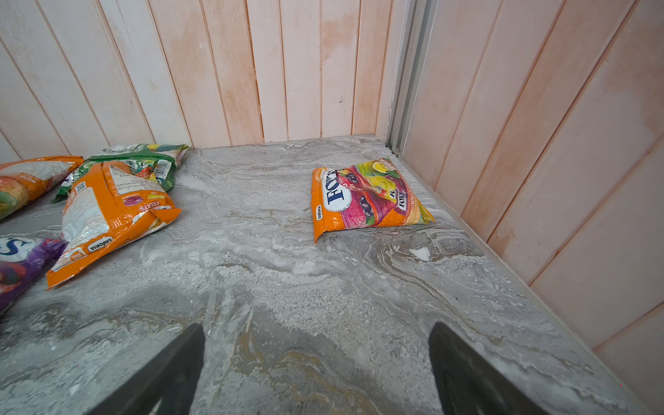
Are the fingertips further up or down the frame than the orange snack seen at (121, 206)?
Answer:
down
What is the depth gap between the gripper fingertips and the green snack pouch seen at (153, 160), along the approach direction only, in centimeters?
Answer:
27.1
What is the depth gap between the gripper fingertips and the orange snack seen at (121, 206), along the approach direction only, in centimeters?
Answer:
17.2
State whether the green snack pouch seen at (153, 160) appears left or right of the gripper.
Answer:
left
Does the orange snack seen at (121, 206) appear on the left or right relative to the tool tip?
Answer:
left
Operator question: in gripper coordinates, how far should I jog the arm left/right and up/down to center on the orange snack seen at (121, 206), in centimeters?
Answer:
left by 22.8, down by 3.2
